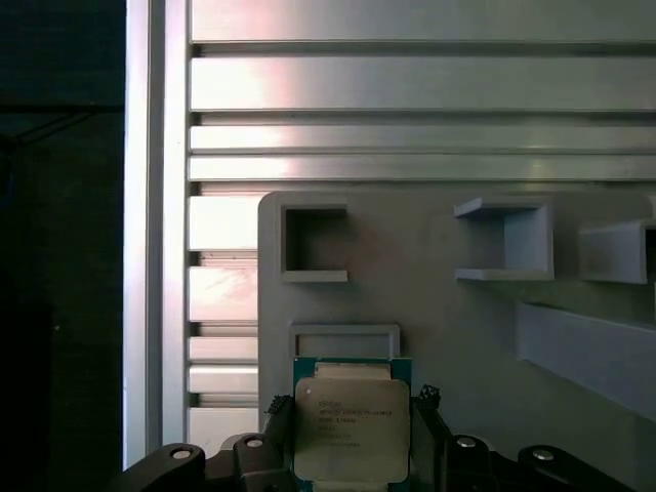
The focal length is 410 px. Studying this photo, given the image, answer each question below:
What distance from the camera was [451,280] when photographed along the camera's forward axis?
0.727 ft

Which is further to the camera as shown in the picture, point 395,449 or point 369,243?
point 369,243

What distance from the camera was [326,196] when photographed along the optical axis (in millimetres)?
226

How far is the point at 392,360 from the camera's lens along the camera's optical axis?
16.3 centimetres

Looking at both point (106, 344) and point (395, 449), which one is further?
point (106, 344)

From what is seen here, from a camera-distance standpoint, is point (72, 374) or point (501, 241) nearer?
point (501, 241)

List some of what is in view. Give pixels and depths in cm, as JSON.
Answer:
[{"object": "shallow frame pocket", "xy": [344, 340], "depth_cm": 21.0}, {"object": "cpu", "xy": [352, 431], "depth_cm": 15.0}]

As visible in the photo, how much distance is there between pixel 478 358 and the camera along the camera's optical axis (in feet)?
0.724

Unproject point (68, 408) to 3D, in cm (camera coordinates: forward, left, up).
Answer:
(105.4, 67.9, -41.2)

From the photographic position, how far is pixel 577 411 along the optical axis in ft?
0.724

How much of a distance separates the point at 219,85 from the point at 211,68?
1.1 centimetres

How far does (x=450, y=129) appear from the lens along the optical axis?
0.757ft

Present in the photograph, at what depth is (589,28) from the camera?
22.9 centimetres

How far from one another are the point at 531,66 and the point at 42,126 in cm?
112.8

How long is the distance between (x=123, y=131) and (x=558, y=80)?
110.3 cm

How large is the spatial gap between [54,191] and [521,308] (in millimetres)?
1210

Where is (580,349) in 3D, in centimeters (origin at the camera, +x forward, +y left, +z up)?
(16.8, -10.6, -4.1)

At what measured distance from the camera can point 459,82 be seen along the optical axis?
0.754ft
